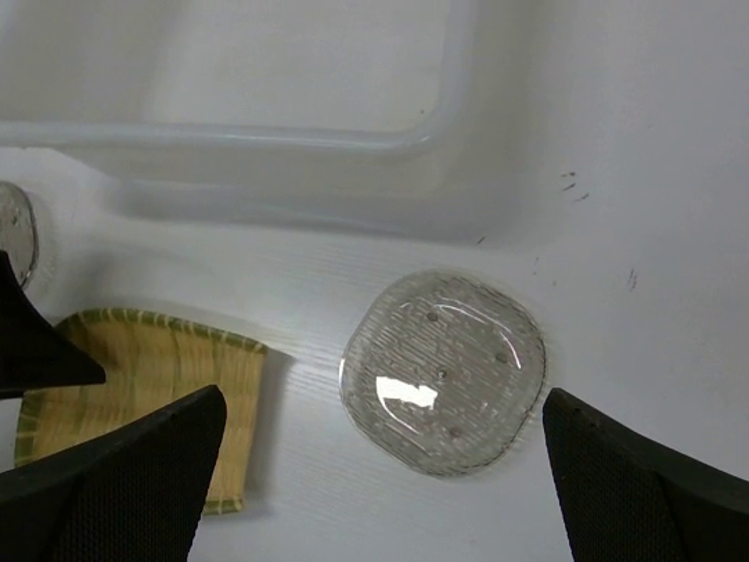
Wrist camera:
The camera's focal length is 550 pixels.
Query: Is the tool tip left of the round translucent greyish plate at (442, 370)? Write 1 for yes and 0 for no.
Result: 1
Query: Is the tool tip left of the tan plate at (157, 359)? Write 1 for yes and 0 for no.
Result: 0
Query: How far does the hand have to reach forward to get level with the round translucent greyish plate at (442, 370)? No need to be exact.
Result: Roughly 16 cm ahead of the tips.
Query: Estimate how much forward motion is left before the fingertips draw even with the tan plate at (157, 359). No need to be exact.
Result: Around 19 cm to go.
